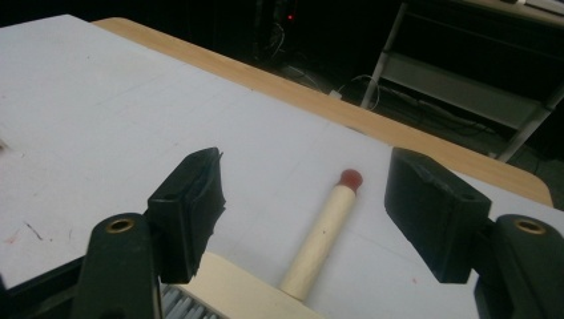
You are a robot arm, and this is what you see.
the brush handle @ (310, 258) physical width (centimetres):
2
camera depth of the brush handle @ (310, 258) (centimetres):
21
